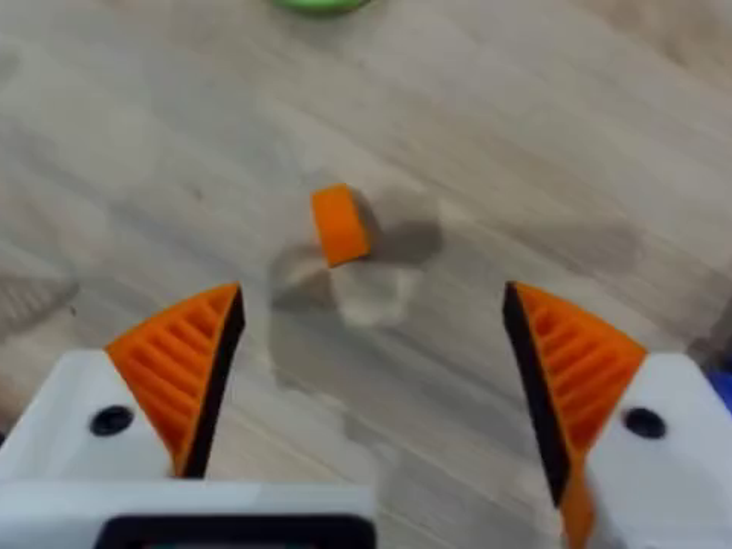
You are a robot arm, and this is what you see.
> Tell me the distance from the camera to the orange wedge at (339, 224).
It's 26.3 cm away.
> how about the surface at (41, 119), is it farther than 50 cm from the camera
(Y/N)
N
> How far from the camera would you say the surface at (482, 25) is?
Its depth is about 33.0 cm.
